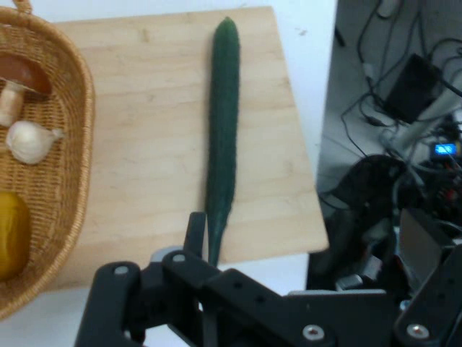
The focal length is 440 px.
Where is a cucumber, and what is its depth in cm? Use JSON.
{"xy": [221, 131], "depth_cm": 53.0}
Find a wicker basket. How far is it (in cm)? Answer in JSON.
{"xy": [69, 181], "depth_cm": 51.8}
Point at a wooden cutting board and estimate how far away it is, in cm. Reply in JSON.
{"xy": [151, 144], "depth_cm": 55.4}
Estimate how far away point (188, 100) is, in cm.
58.1
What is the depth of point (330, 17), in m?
0.659
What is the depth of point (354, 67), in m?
1.333
